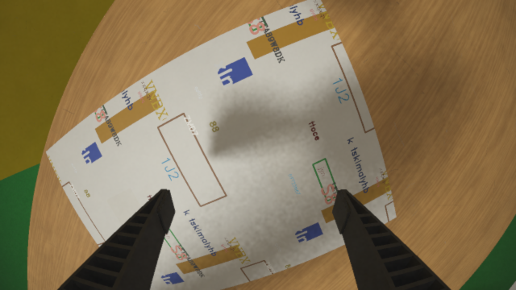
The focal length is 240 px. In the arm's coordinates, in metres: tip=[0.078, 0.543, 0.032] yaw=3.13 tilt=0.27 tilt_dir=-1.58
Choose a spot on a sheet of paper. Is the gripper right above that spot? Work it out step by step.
Sheet of paper: at (234, 152)
Going straight down, the gripper lands at: (253, 173)
Offset right in the picture ≈ -0.015 m
Offset up in the picture ≈ 0.018 m
Picture right, in the arm's axes = (cos(yaw), sin(yaw)) = (cos(3.13), sin(3.13)) = (-1.000, 0.012)
Picture up, in the arm's axes = (-sin(yaw), cos(yaw)) = (-0.012, -1.000)
Move = offset right × picture right + offset up × picture up = -0.015 × (-1.000, 0.012) + 0.018 × (-0.012, -1.000) = (0.015, -0.018) m
Goal = tip + move = (0.078, 0.543) + (0.015, -0.018) = (0.093, 0.525) m
Length of the move = √(0.015² + (-0.018)²) = 0.023 m
Lined up (within 0.02 m)? 0.023 ≥ 0.02, so no
